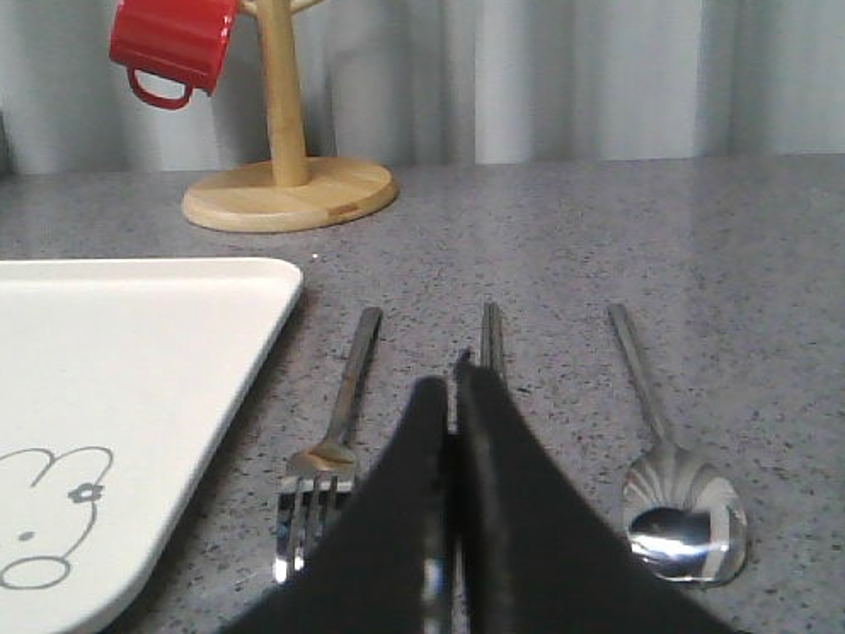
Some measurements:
In standard pixel coordinates, does the spoon near [684, 518] have a smaller x-coordinate than the thin shiny metal handle near [343, 413]? Answer: no
Does nudging the spoon near [684, 518] on its right side, as the camera sees it, move it farther or closer, relative to the thin shiny metal handle near [343, 413]? Answer: closer
After the wrist spins the camera 360 degrees about its viewing axis, where does the white plate near [75, 391] appear, right or left? Answer: left
